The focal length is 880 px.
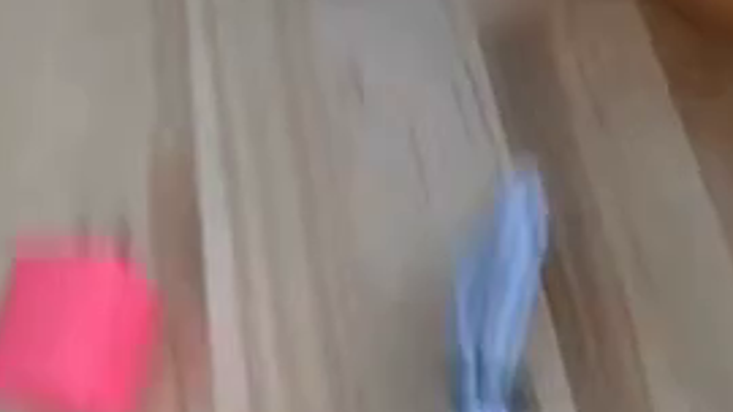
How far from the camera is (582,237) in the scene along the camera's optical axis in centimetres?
21.6

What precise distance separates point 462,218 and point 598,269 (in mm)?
35

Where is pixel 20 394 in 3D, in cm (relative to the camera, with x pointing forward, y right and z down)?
(19.6, -8.1, 4.4)

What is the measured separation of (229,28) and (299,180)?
0.062m

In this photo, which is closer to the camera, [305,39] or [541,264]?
[541,264]

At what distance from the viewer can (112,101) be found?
26.6 centimetres

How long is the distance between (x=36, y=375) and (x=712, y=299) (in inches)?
5.99

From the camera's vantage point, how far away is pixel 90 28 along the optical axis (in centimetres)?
28.3

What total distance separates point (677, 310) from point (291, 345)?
0.089 metres

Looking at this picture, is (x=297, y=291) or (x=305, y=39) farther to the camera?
(x=305, y=39)

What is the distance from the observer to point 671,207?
216 millimetres

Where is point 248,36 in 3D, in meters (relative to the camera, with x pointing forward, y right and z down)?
(0.269, -0.036, -0.050)

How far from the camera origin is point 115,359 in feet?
0.649

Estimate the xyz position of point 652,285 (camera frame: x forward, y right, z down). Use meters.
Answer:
(0.206, 0.065, 0.019)

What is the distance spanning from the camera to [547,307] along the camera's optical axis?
0.208 meters

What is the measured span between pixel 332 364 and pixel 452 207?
50mm

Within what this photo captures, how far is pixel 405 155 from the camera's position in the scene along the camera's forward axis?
237mm

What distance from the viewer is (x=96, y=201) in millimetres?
248

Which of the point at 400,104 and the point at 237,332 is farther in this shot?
the point at 400,104

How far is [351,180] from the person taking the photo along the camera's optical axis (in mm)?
236
